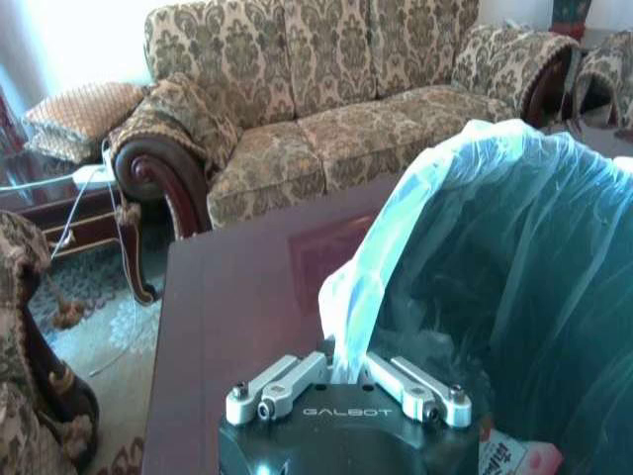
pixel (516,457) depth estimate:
1 ft
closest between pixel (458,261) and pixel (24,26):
pixel (458,261)
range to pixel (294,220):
3 ft
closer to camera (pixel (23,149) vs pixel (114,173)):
pixel (114,173)
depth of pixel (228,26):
6 ft
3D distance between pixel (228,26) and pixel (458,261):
6 ft
